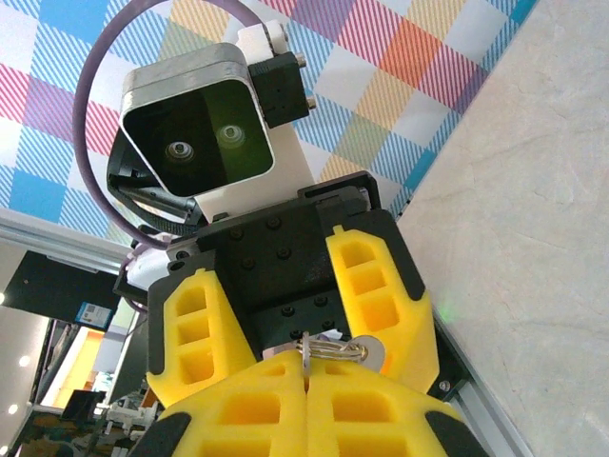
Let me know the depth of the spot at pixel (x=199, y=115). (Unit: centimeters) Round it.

Approximately 12 centimeters.

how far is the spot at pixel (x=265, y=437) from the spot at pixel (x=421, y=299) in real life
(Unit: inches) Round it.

Roughly 3 inches in a straight line.

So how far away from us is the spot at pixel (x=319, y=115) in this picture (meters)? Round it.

The spot at pixel (x=319, y=115) sits about 0.70 meters away.

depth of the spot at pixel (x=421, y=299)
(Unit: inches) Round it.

The spot at pixel (x=421, y=299) sits about 5 inches away.

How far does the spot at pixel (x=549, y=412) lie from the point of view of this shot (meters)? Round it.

The camera is 0.37 meters from the spot at pixel (x=549, y=412).

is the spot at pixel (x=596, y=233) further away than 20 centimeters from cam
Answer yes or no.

Yes

